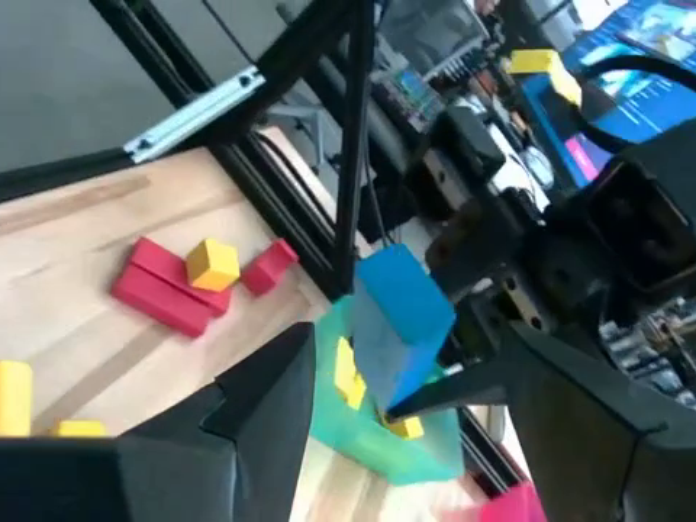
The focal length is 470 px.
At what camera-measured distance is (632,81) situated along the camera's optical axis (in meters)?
0.817

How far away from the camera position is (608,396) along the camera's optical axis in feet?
0.225

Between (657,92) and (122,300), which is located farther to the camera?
(657,92)

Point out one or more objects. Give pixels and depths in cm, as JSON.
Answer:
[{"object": "blue block", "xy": [400, 322], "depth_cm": 12.5}]

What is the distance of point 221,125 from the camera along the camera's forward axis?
50.8cm

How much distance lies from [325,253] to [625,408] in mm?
512

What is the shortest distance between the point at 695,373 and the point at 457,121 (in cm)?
453.6

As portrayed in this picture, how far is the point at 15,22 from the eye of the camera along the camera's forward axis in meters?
1.525

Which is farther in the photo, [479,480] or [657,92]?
[657,92]

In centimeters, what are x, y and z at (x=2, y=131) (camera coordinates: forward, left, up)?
(129.1, 93.3, 35.0)

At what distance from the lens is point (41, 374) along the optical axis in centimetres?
28.6

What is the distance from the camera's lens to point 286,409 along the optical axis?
0.080 meters

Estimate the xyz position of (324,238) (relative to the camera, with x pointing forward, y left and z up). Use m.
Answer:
(0.575, 0.028, 0.027)

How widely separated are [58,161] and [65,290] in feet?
0.375

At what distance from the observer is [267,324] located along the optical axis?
459 millimetres

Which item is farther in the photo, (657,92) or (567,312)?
(657,92)

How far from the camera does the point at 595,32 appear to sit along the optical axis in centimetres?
113.3

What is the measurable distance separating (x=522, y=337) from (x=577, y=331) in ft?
0.309
